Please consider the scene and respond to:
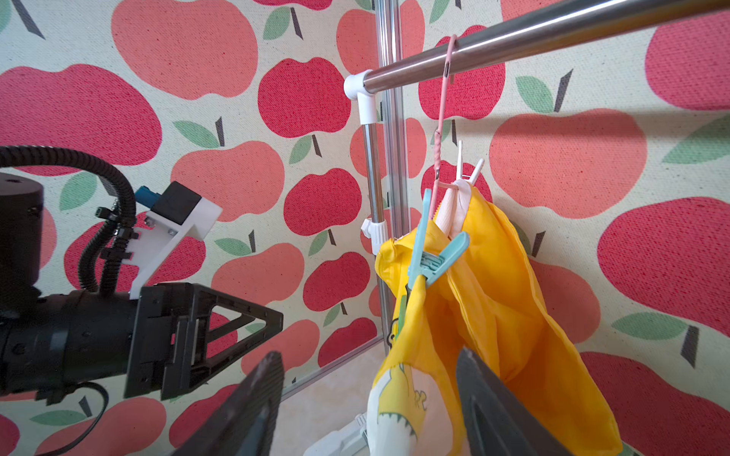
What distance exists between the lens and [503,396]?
0.224 ft

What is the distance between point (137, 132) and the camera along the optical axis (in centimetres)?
38.1

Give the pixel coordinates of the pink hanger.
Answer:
(442, 102)

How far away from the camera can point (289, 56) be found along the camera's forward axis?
0.451m

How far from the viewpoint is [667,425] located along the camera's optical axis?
31.6cm

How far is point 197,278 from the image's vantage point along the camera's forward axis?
48.1 cm

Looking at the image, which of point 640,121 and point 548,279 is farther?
point 548,279

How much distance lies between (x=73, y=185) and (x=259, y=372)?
487 mm

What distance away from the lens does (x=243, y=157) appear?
18.11 inches

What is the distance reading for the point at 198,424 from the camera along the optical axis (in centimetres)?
57.6

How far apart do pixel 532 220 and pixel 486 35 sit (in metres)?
0.315

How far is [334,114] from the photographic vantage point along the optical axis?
1.696ft

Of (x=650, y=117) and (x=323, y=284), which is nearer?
(x=650, y=117)

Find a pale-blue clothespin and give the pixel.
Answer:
(434, 257)

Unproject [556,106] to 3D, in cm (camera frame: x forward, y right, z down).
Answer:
(33.5, 25.0, -14.0)

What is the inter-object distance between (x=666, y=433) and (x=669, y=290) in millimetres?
182

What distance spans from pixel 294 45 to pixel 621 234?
0.550 metres

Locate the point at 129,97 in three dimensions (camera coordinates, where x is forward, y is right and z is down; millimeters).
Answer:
(366, -341, -165)

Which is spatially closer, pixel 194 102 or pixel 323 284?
pixel 194 102
